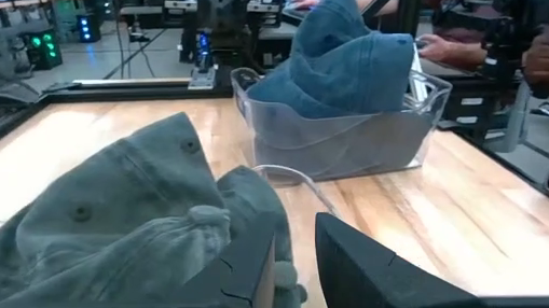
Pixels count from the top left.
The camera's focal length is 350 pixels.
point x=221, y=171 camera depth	450 millimeters
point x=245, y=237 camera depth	85 millimeters
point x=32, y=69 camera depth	4119 millimeters
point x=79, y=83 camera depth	752 millimeters
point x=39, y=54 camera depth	4169 millimeters
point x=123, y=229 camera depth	173 millimeters
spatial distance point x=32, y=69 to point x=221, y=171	4792 millimeters
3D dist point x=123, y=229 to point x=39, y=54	5062 millimeters
